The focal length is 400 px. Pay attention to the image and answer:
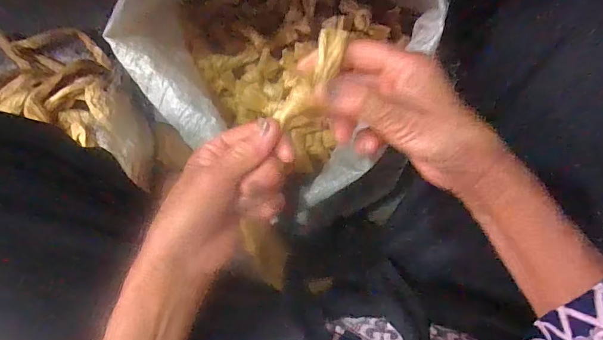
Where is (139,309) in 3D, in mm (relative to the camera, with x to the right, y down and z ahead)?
(-99, 85, 245)

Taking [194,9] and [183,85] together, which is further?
[194,9]

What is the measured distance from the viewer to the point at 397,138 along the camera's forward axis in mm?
245

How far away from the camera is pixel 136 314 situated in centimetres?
24.5

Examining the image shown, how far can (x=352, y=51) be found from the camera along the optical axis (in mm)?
267

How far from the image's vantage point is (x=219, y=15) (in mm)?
460

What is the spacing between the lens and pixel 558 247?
23.8cm

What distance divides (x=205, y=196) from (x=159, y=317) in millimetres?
81

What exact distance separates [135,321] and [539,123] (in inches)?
16.03

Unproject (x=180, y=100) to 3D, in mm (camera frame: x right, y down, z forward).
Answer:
(-110, -63, 364)

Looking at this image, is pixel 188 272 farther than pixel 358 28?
No

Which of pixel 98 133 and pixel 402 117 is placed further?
pixel 98 133

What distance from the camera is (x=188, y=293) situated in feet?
0.854

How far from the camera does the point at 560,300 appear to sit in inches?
9.53

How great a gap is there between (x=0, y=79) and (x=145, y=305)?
20.13 inches

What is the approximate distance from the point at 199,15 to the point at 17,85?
11.82 inches

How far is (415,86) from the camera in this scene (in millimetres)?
250

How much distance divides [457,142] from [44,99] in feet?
1.748

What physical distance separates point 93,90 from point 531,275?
1.784ft

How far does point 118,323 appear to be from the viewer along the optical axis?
0.245 m

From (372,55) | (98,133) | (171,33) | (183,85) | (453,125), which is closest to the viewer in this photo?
(453,125)

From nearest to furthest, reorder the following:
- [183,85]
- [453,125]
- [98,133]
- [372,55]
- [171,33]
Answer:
[453,125] < [372,55] < [183,85] < [171,33] < [98,133]

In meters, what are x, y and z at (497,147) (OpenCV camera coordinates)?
(0.115, -0.014, 0.237)
